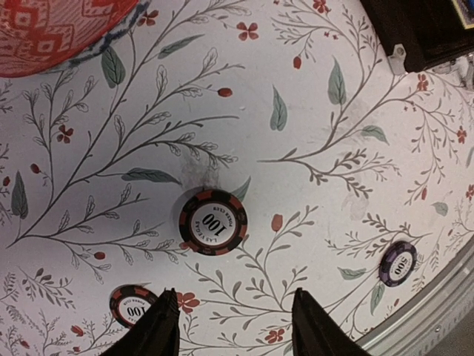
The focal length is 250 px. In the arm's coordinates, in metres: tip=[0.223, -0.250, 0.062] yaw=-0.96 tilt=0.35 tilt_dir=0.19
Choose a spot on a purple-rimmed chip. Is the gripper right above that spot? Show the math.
Purple-rimmed chip: pixel (398, 261)
Where the gripper would land: (222, 250)
Gap right in the picture ≈ 0.141 m
Gap up in the picture ≈ -0.028 m
Picture right, in the arm's axes = (cos(yaw), sin(yaw)) = (cos(-0.96), sin(-0.96)) = (0.574, -0.819)
Picture up, in the arm's axes = (-sin(yaw), cos(yaw)) = (0.819, 0.574)
Move = gap right * picture right + gap up * picture up = 0.141 * (0.574, -0.819) + (-0.028) * (0.819, 0.574) = (0.058, -0.132) m
Target = tip + move = (0.223, -0.250) + (0.058, -0.132) = (0.281, -0.382) m
Distance to move = sqrt(0.058^2 + (-0.132)^2) = 0.144 m
Lined up (within 0.02 m)? 0.144 >= 0.02, so no
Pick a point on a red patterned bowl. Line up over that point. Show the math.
Red patterned bowl: pixel (43, 33)
Where the gripper would land: (222, 250)
Gap right in the picture ≈ -0.110 m
Gap up in the picture ≈ 0.136 m
Picture right, in the arm's axes = (cos(yaw), sin(yaw)) = (cos(-0.96), sin(-0.96)) = (0.574, -0.819)
Picture up, in the arm's axes = (-sin(yaw), cos(yaw)) = (0.819, 0.574)
Move = gap right * picture right + gap up * picture up = -0.110 * (0.574, -0.819) + 0.136 * (0.819, 0.574) = (0.048, 0.168) m
Target = tip + move = (0.223, -0.250) + (0.048, 0.168) = (0.271, -0.082) m
Distance to move = sqrt(0.048^2 + 0.168^2) = 0.175 m
Lined up to begin with (within 0.02 m)? 0.175 >= 0.02, so no
